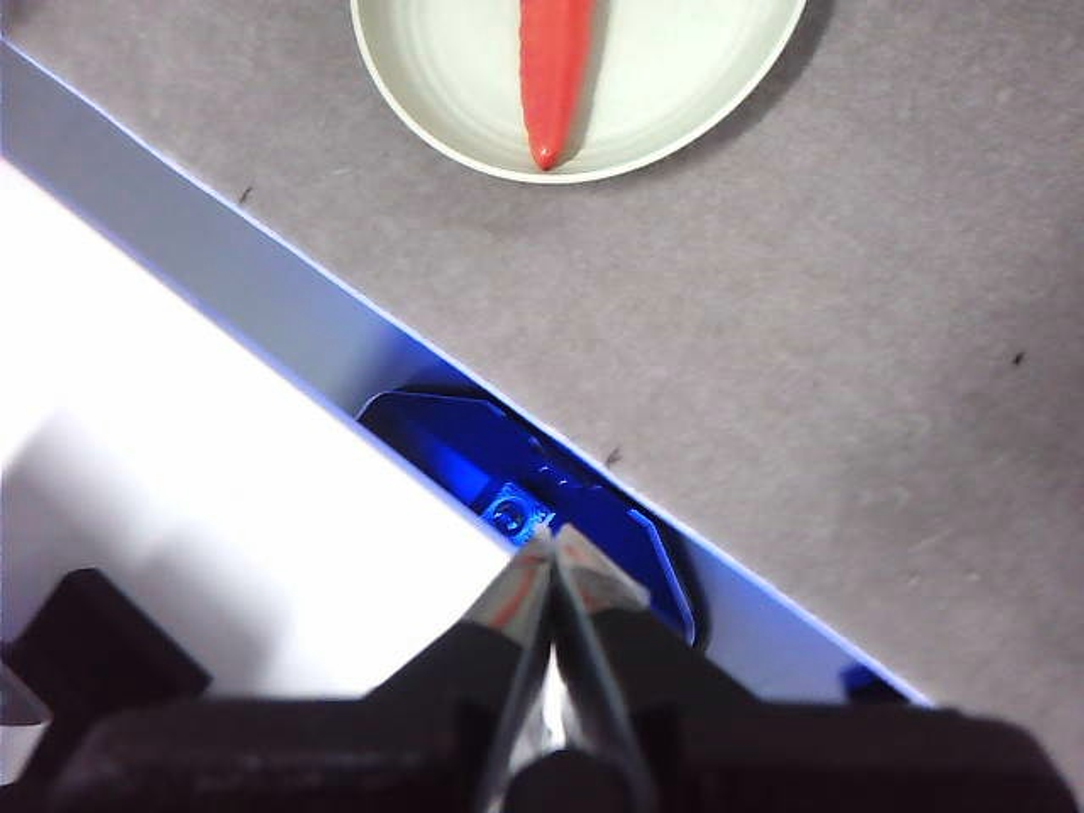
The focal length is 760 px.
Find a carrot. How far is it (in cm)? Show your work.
Pixel: (554, 77)
Endpoints: (520, 85), (580, 85)
Size in the image = 580 - 520 = 60 px
True size: about 2.6 cm
Depth = focal length * true size / size in the image = 760 * 2.6 / 60 = 32.9 cm
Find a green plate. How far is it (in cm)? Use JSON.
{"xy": [676, 85], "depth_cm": 33.1}
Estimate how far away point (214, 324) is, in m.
0.371
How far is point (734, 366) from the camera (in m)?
0.321
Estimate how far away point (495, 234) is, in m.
0.347
